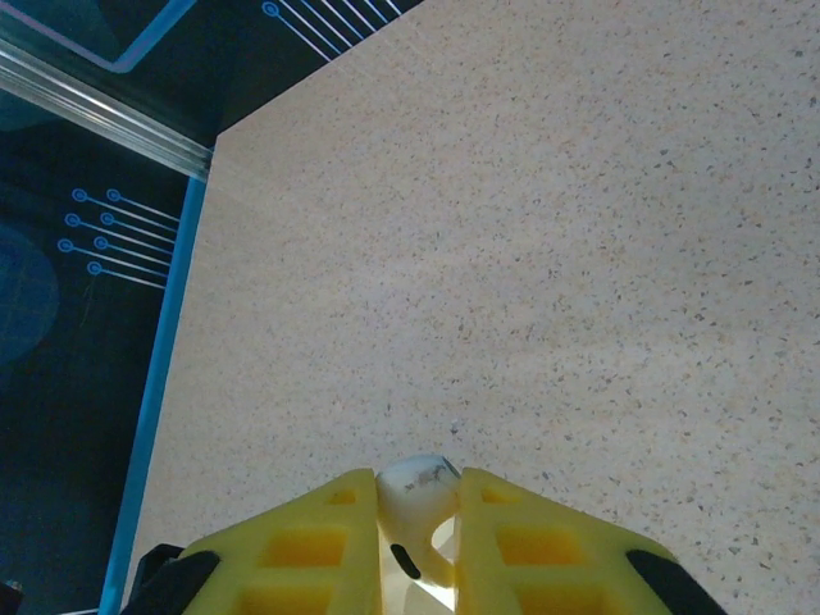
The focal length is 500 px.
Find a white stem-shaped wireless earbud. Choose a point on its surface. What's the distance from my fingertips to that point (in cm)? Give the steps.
Where the fingertips would meet: pixel (419, 499), depth ≈ 9.3 cm
White stem-shaped wireless earbud: pixel (417, 490), depth ≈ 8.6 cm
Forward = object depth - fingertip depth = 8.6 - 9.3 = -0.7 cm
Right of the fingertips ≈ -0.1 cm
Down from the fingertips ≈ -0.4 cm
Straight-line distance = √(forward² + right² + down²) = √((-0.7)² + (-0.1)² + (-0.4)²) = 0.8 cm
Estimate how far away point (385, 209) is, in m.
0.456
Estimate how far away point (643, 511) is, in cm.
25.9
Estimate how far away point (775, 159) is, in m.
0.262
